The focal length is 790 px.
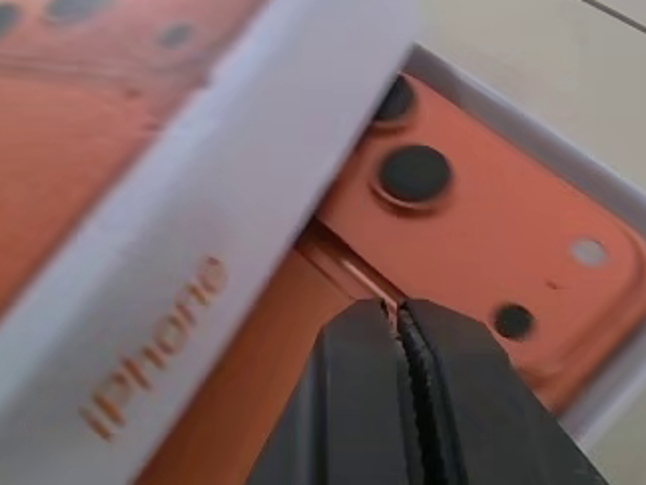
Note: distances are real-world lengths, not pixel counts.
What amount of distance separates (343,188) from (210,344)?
0.149 feet

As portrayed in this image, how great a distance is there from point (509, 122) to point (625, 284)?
0.060 metres

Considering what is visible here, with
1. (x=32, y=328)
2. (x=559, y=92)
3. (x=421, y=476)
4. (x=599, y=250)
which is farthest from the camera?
(x=559, y=92)

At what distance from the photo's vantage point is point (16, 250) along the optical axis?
0.375 ft

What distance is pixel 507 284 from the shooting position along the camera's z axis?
14.2 centimetres

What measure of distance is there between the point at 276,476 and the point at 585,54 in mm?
180

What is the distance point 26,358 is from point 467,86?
0.426 ft

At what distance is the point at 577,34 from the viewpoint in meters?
0.219

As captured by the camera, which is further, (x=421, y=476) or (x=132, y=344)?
(x=132, y=344)

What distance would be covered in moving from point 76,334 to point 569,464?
0.067m

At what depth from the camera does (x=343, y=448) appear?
65 millimetres

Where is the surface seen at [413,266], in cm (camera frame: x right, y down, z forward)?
(1.7, 0.4, 14.5)

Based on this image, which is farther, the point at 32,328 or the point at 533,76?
the point at 533,76

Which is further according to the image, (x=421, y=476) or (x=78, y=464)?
(x=78, y=464)

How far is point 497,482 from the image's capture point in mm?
62

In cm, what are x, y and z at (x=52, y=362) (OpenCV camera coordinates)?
(-3.6, 1.6, 10.3)

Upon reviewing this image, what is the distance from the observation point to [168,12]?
153mm

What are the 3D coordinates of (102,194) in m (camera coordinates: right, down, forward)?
(-0.033, -0.007, 0.118)

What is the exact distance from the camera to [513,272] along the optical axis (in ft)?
0.470

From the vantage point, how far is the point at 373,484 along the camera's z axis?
6.2cm

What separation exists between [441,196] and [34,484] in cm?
8.9

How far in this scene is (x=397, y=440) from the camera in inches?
2.62

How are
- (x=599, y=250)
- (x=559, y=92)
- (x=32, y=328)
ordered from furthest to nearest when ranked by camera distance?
(x=559, y=92)
(x=599, y=250)
(x=32, y=328)
